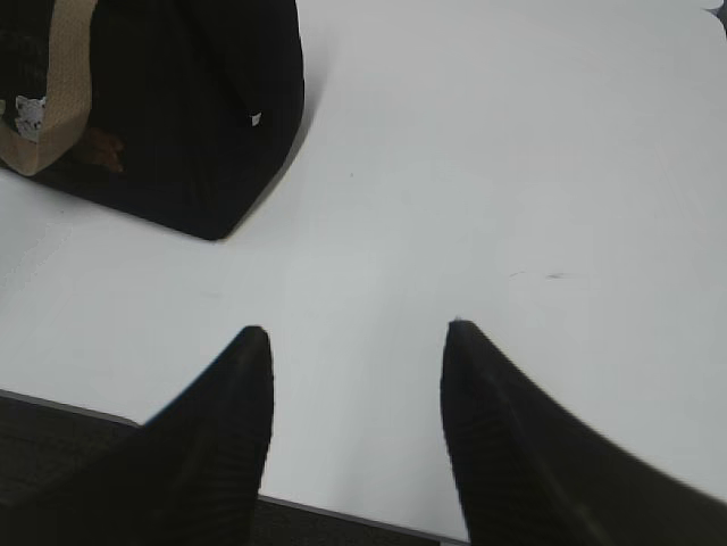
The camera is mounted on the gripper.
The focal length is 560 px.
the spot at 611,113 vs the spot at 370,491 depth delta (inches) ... 7.2
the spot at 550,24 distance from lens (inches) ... 22.4
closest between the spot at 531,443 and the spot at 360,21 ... spot at 531,443
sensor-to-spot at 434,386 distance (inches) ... 13.8
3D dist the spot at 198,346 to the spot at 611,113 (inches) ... 15.7
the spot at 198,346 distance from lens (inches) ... 14.2
